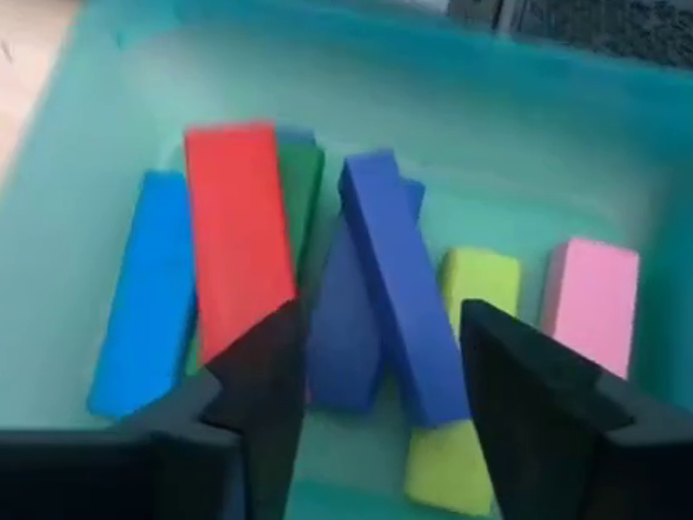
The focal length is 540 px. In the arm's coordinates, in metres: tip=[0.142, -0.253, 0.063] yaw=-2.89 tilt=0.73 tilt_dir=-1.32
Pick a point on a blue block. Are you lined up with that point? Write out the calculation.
Blue block: at (420, 345)
Going straight down, the gripper lands at: (370, 351)
Error right in the image ≈ 0.012 m
Error up in the image ≈ 0.000 m
Image right, in the arm's axes = (cos(yaw), sin(yaw)) = (cos(-2.89), sin(-2.89)) = (-0.969, -0.249)
Image up, in the arm's axes = (-sin(yaw), cos(yaw)) = (0.249, -0.969)
Move = error right × image right + error up × image up = 0.012 × (-0.969, -0.249) + 0.000 × (0.249, -0.969) = (-0.012, -0.003) m
Target = tip + move = (0.142, -0.253) + (-0.012, -0.003) = (0.130, -0.256) m
Distance to move = √((-0.012)² + (-0.003)²) = 0.012 m
Lined up (within 0.02 m)? 0.012 < 0.02, so yes
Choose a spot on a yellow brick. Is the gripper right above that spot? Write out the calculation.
Yellow brick: at (447, 475)
Going straight down, the gripper lands at: (370, 351)
Error right in the image ≈ 0.021 m
Error up in the image ≈ -0.032 m
Image right, in the arm's axes = (cos(yaw), sin(yaw)) = (cos(-2.89), sin(-2.89)) = (-0.969, -0.249)
Image up, in the arm's axes = (-sin(yaw), cos(yaw)) = (0.249, -0.969)
Move = error right × image right + error up × image up = 0.021 × (-0.969, -0.249) + (-0.032) × (0.249, -0.969) = (-0.028, 0.026) m
Target = tip + move = (0.142, -0.253) + (-0.028, 0.026) = (0.114, -0.227) m
Distance to move = √((-0.028)² + 0.026²) = 0.038 m
Lined up (within 0.02 m)? 0.038 ≥ 0.02, so no
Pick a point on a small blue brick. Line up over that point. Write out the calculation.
Small blue brick: at (342, 332)
Going straight down, the gripper lands at: (370, 351)
Error right in the image ≈ -0.008 m
Error up in the image ≈ 0.005 m
Image right, in the arm's axes = (cos(yaw), sin(yaw)) = (cos(-2.89), sin(-2.89)) = (-0.969, -0.249)
Image up, in the arm's axes = (-sin(yaw), cos(yaw)) = (0.249, -0.969)
Move = error right × image right + error up × image up = -0.008 × (-0.969, -0.249) + 0.005 × (0.249, -0.969) = (0.009, -0.003) m
Target = tip + move = (0.142, -0.253) + (0.009, -0.003) = (0.151, -0.256) m
Distance to move = √(0.009² + (-0.003)²) = 0.009 m
Lined up already (within 0.02 m)? 0.009 < 0.02, so yes
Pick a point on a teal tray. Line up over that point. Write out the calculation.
Teal tray: at (560, 142)
Going straight down, the gripper lands at: (370, 351)
Error right in the image ≈ 0.065 m
Error up in the image ≈ 0.069 m
Image right, in the arm's axes = (cos(yaw), sin(yaw)) = (cos(-2.89), sin(-2.89)) = (-0.969, -0.249)
Image up, in the arm's axes = (-sin(yaw), cos(yaw)) = (0.249, -0.969)
Move = error right × image right + error up × image up = 0.065 × (-0.969, -0.249) + 0.069 × (0.249, -0.969) = (-0.046, -0.083) m
Target = tip + move = (0.142, -0.253) + (-0.046, -0.083) = (0.096, -0.336) m
Distance to move = √((-0.046)² + (-0.083)²) = 0.095 m
Lined up already (within 0.02 m)? 0.095 ≥ 0.02, so no
